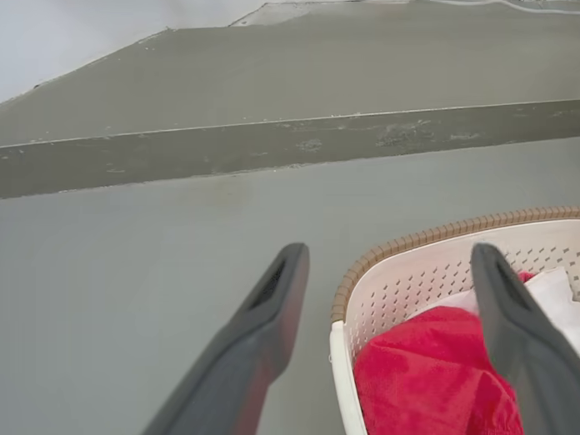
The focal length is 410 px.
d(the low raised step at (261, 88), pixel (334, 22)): 22.6 cm
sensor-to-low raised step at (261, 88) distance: 57.6 cm
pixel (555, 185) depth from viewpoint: 51.9 cm
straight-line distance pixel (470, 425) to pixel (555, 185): 39.4 cm
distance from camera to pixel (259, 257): 49.3 cm
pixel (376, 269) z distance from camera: 31.6 cm
